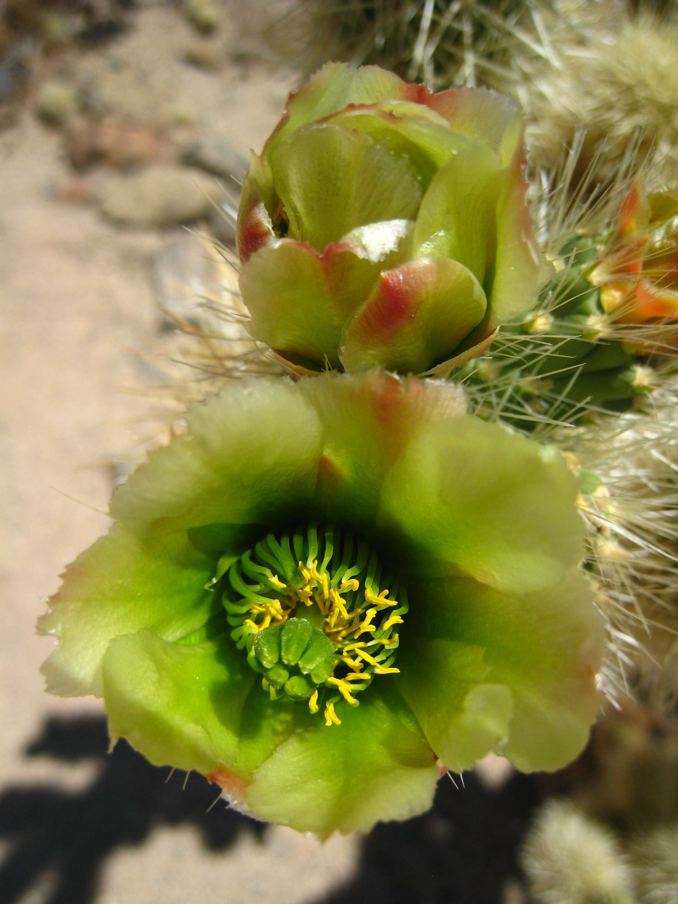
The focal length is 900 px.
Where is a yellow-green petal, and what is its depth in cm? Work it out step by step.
Location: (229, 463)
Edge pixels: (116, 519), (315, 418)
Size in the image = sqrt((315 - 116)^2 + (519 - 418)^2) = 223 px
True size ≈ 1.8 cm
Depth = focal length * true size / size in the image = 900 * 1.8 / 223 = 7.3 cm
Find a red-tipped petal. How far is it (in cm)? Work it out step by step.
Location: (414, 316)
Edge pixels: (342, 362), (475, 278)
Size in the image = sqrt((475 - 342)^2 + (362 - 278)^2) = 157 px
True size ≈ 1.3 cm
Depth = focal length * true size / size in the image = 900 * 1.3 / 157 = 7.5 cm
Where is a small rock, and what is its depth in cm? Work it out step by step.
Location: (158, 196)
Edge pixels: (101, 200), (220, 192)
Size in the image = sqrt((220 - 101)^2 + (200 - 192)^2) = 119 px
True size ≈ 5.5 cm
Depth = focal length * true size / size in the image = 900 * 5.5 / 119 = 41.6 cm
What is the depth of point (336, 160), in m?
0.07
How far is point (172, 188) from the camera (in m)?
0.41
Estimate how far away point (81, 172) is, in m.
0.44
